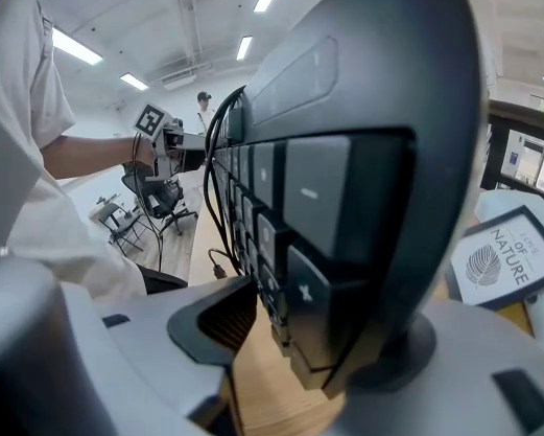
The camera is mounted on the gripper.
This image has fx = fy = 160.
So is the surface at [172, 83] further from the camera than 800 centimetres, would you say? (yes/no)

no

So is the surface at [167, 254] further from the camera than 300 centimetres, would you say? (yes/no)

no

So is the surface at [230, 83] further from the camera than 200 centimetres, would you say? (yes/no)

yes

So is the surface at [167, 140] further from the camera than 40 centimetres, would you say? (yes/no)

no

